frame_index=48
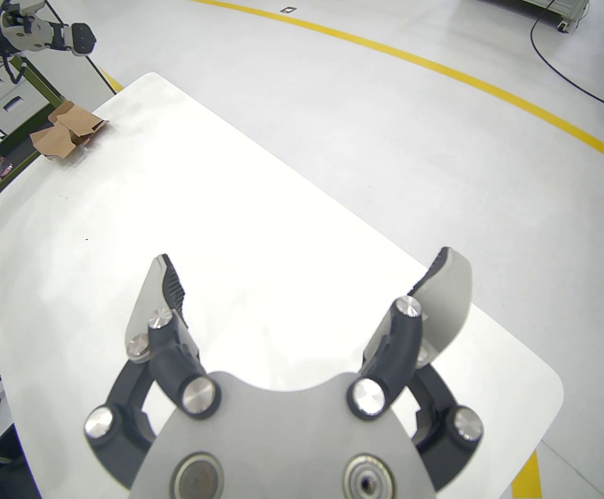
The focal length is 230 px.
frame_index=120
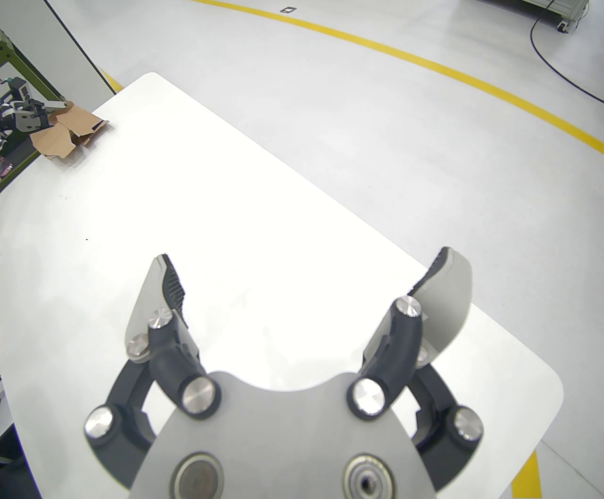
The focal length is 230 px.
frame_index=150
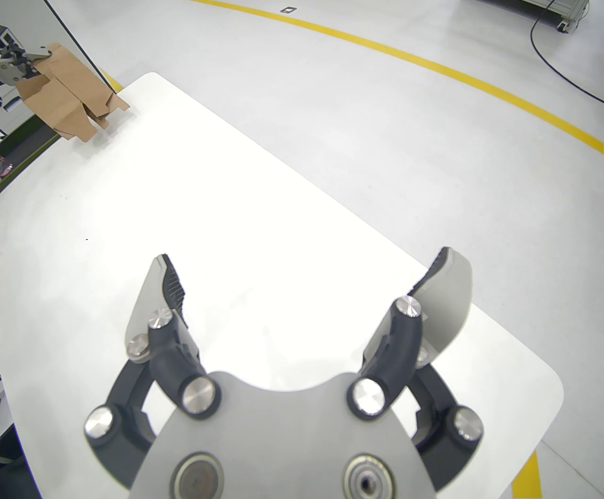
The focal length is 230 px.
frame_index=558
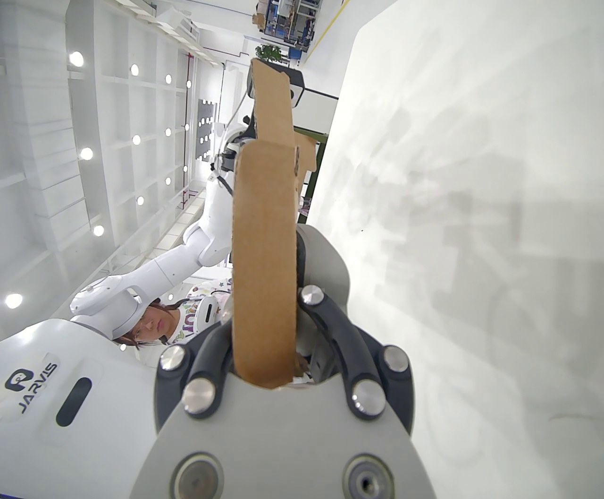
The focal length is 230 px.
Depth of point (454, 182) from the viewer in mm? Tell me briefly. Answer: About 196 mm from the camera.
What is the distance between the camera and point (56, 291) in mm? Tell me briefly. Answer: Point (56, 291) sits about 3774 mm away.
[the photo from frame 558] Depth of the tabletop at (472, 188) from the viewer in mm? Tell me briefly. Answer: Looks like 177 mm.
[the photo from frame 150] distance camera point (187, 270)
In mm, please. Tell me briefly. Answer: It's roughly 332 mm from the lens.
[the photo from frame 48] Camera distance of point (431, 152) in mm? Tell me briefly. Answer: 1099 mm or so.
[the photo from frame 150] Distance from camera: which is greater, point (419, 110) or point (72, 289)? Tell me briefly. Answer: That would be point (419, 110).
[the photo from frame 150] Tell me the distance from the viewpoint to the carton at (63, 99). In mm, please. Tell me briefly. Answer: I'd say 398 mm.
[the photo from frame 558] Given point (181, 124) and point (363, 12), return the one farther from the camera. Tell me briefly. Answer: My answer is point (181, 124).
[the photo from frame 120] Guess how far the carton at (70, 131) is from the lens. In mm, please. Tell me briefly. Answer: Somewhere near 472 mm.
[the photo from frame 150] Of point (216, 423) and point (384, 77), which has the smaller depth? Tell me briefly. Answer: Point (216, 423) is closest.
